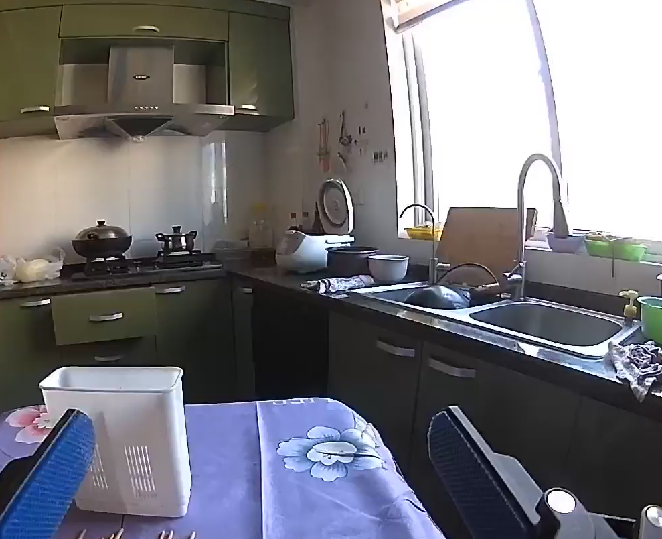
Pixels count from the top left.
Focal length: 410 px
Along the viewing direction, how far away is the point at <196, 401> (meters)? 1.96 m
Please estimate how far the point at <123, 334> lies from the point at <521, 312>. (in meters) 1.56 m
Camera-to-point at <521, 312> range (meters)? 1.09 m
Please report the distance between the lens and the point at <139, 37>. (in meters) 1.78 m
